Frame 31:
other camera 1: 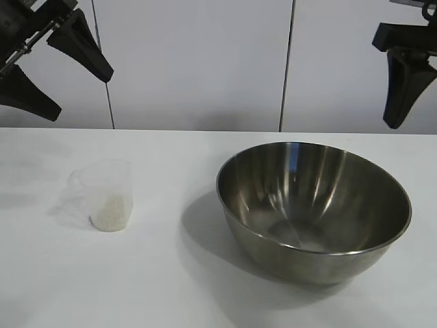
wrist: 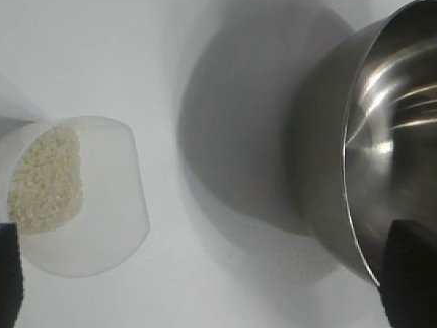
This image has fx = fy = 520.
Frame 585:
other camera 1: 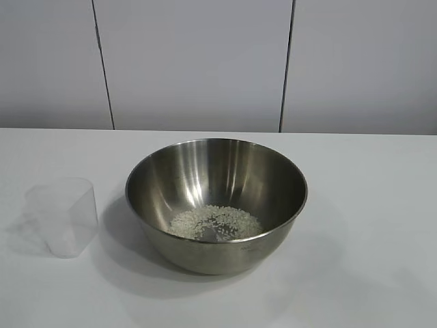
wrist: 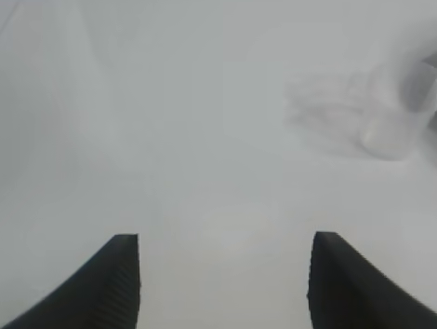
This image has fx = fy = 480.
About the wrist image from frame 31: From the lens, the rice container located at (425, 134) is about 45.6 cm away.
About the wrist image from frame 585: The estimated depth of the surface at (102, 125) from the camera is 52.6 cm.
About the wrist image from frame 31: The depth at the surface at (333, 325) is 47.7 cm.
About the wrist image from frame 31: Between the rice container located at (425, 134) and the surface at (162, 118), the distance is 23.7 cm.
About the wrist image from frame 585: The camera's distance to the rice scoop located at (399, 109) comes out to 50.2 cm.
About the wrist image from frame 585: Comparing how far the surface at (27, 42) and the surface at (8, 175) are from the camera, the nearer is the surface at (8, 175).
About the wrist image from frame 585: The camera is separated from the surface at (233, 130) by 50.7 cm.
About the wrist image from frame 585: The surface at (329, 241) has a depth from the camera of 11.2 cm.
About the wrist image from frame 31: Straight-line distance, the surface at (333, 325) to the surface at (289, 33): 25.8 cm.
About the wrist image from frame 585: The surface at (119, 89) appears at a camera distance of 55.5 cm.
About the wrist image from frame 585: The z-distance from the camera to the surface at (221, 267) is 41.9 cm.
